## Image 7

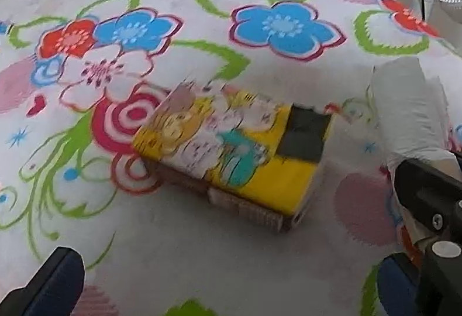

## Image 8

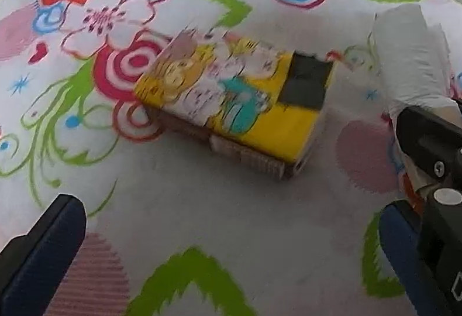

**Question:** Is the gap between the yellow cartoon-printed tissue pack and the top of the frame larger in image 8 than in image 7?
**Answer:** No.

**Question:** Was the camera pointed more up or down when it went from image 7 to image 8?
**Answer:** Down.

